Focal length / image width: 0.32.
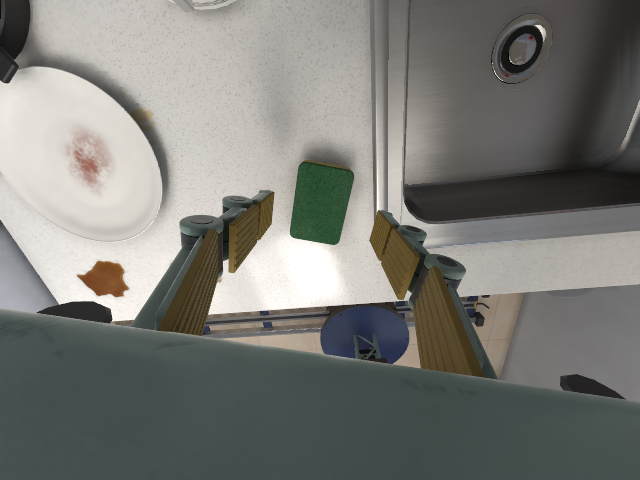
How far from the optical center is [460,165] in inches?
17.44

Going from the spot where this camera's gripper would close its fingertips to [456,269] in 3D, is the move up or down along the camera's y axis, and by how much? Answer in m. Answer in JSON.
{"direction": "down", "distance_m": 0.029}

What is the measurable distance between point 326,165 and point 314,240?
9.2 cm

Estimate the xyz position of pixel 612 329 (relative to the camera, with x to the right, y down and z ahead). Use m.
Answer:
(1.240, 0.379, 0.975)

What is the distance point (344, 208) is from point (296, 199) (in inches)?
2.30

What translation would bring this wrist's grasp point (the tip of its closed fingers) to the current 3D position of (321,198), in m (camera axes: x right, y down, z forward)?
(-0.001, -0.036, 0.072)

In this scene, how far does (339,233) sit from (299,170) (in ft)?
0.29

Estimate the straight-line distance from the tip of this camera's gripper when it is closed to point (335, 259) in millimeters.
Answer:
148

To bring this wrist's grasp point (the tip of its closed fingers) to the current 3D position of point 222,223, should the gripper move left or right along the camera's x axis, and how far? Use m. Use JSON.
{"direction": "left", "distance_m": 0.056}

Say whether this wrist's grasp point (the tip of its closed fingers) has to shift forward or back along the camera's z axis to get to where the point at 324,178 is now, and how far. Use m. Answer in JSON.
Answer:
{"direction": "forward", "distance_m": 0.063}

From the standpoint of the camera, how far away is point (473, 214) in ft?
1.05

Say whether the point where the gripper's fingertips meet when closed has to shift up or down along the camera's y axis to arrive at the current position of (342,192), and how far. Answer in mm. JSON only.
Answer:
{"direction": "up", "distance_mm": 42}

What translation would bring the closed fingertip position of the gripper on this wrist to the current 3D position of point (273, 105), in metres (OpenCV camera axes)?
(-0.056, -0.140, 0.063)

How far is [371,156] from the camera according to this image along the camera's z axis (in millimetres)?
282

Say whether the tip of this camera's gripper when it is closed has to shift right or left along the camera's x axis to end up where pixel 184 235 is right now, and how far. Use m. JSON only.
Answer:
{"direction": "left", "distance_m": 0.071}

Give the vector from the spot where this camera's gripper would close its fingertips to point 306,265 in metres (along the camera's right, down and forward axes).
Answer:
(-0.023, 0.052, 0.146)

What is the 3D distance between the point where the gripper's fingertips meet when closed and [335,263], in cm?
15.3

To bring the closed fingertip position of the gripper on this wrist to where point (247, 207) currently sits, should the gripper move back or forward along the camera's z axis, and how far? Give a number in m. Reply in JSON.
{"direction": "back", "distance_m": 0.035}

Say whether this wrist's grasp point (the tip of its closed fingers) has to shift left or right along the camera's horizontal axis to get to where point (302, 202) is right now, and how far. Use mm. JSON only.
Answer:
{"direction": "left", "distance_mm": 24}

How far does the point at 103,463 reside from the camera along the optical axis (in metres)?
0.02
